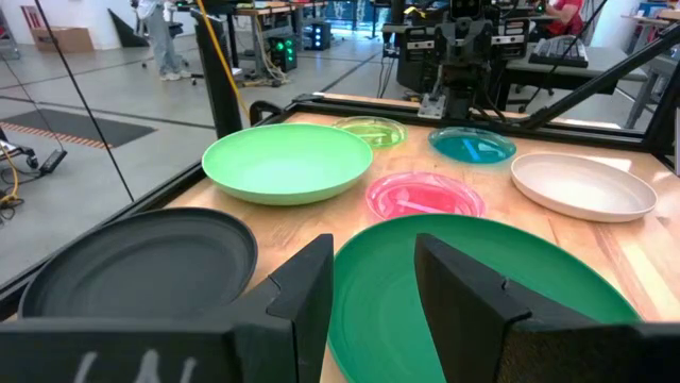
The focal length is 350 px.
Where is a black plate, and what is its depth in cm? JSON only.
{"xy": [164, 265], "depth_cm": 36.4}
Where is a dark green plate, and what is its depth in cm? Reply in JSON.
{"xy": [378, 334], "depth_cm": 29.3}
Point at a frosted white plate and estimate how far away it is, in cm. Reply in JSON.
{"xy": [581, 187], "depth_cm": 53.4}
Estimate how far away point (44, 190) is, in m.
2.260
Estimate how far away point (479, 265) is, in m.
0.083
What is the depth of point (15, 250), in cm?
175.7
